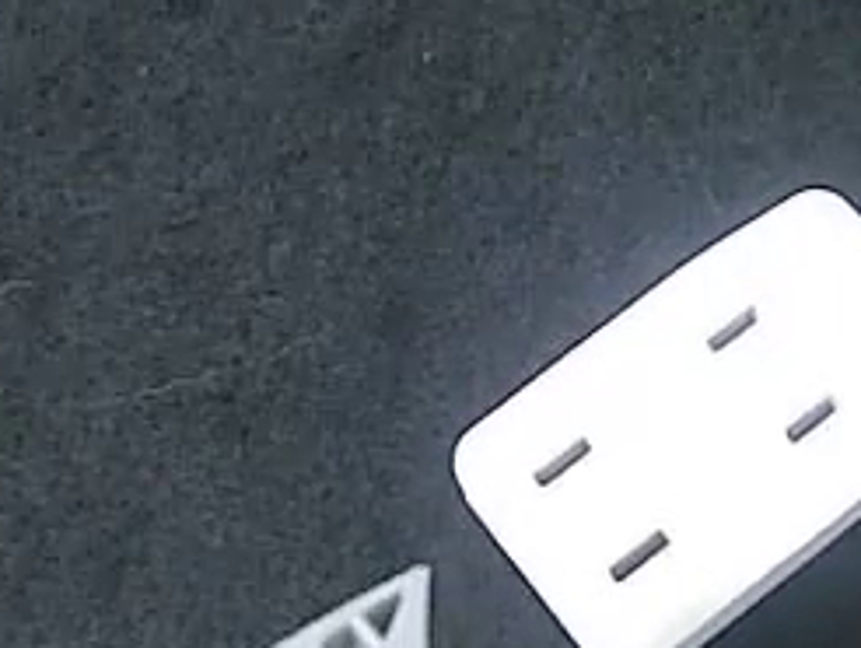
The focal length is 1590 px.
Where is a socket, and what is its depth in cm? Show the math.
Pixel: (722, 432)
Edge pixels: (650, 292), (839, 535)
Size in the image = √((839 − 650)² + (535 − 292)²) = 308 px
True size ≈ 3.0 cm
Distance from the camera = focal length × true size / size in the image = 1590 × 3.0 / 308 = 15.5 cm
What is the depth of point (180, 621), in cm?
17.4
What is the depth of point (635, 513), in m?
0.154
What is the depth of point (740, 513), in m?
0.153
